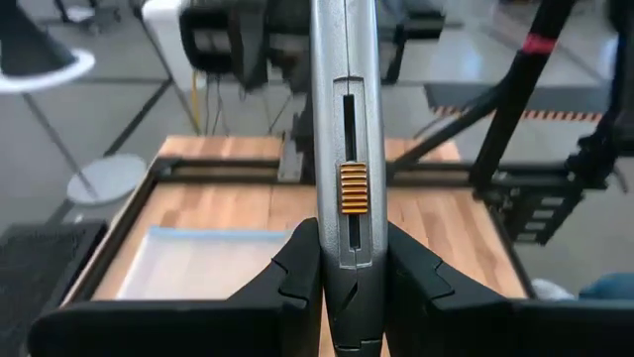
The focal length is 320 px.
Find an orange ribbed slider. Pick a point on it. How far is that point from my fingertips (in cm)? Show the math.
Where the fingertips would meet: at (349, 237), depth ≈ 11.0 cm
Orange ribbed slider: at (353, 170), depth ≈ 8.2 cm
Ahead = object depth - fingertip depth = 8.2 - 11.0 = -2.8 cm
Right of the fingertips ≈ -0.2 cm
Down from the fingertips ≈ -2.2 cm
Total distance = √(ahead² + right² + down²) = √((-2.8)² + (-0.2)² + (-2.2)²) = 3.6 cm
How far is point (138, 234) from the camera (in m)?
0.640
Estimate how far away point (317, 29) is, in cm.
8.4
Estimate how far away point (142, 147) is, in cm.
227.0
